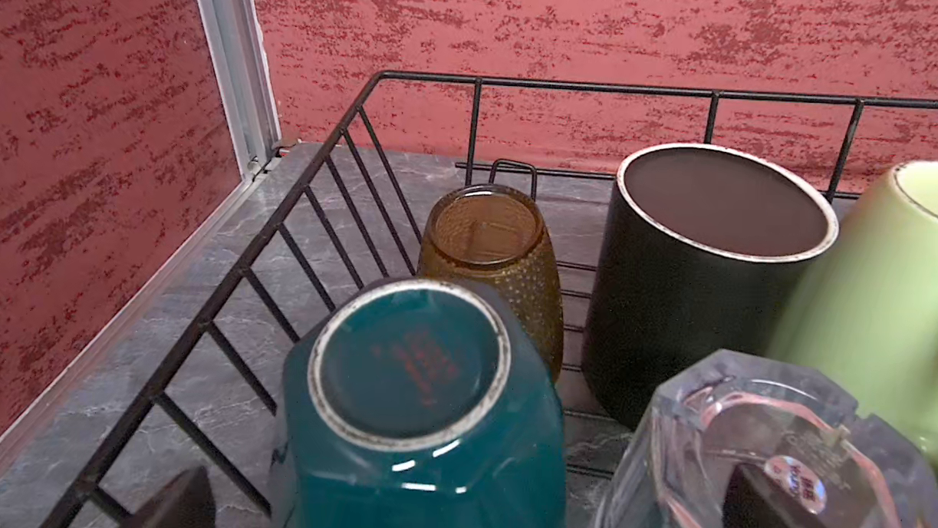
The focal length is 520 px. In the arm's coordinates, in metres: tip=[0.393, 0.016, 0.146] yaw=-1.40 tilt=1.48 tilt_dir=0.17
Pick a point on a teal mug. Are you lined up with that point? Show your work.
Teal mug: at (413, 445)
Where the gripper would land if lowered vertically: (467, 513)
Error right in the picture ≈ -0.011 m
Error up in the picture ≈ 0.009 m
Picture right, in the arm's axes = (cos(yaw), sin(yaw)) = (cos(-1.40), sin(-1.40)) = (0.170, -0.985)
Picture up, in the arm's axes = (-sin(yaw), cos(yaw)) = (0.985, 0.170)
Move = error right × picture right + error up × picture up = -0.011 × (0.170, -0.985) + 0.009 × (0.985, 0.170) = (0.007, 0.012) m
Goal = tip + move = (0.393, 0.016) + (0.007, 0.012) = (0.400, 0.028) m
Length of the move = √(0.007² + 0.012²) = 0.014 m
Lined up (within 0.02 m)? 0.014 < 0.02, so yes
